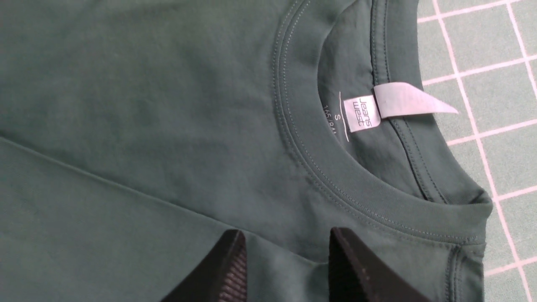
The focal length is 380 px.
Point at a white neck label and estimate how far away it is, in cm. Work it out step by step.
Pixel: (363, 113)
Opposite edges: (358, 96), (366, 129)
Size in pixels = sqrt((366 - 358)^2 + (129 - 96)^2) = 34 px
Physical size: about 2.0 cm
Distance from the camera = focal length * physical size / size in pixels = 380 * 2.0 / 34 = 22.4 cm
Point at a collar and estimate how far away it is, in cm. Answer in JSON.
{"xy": [335, 184], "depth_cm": 22.5}
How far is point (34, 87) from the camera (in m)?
0.216
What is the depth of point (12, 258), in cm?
20.4
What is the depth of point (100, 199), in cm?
21.3
